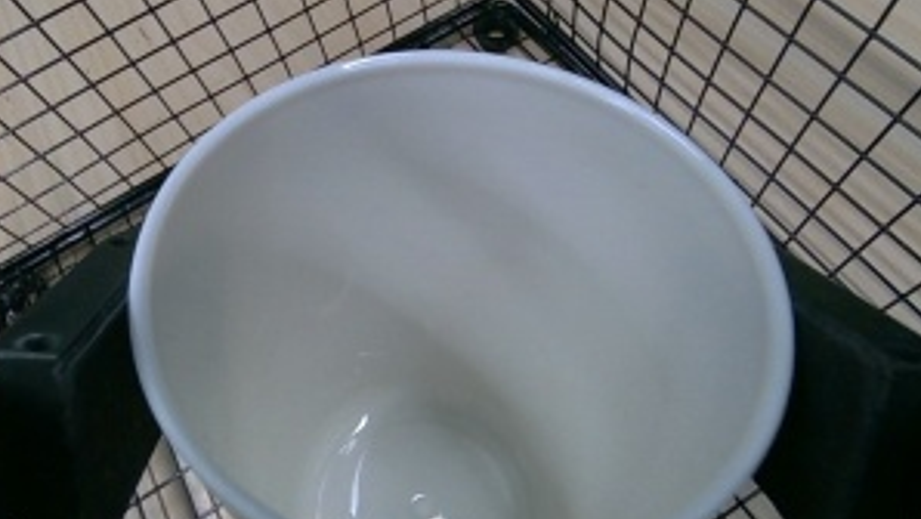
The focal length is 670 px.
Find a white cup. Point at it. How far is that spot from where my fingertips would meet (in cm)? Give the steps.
Where the fingertips would meet: at (416, 248), depth ≈ 11.2 cm
White cup: at (458, 295), depth ≈ 10.5 cm
Ahead = object depth − fingertip depth = 10.5 − 11.2 = -0.7 cm
Right of the fingertips ≈ 0.6 cm
Down from the fingertips ≈ 0.7 cm
Straight-line distance = √(ahead² + right² + down²) = √((-0.7)² + 0.6² + 0.7²) = 1.2 cm
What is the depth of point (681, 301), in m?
0.078
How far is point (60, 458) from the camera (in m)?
0.065
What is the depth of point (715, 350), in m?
0.073
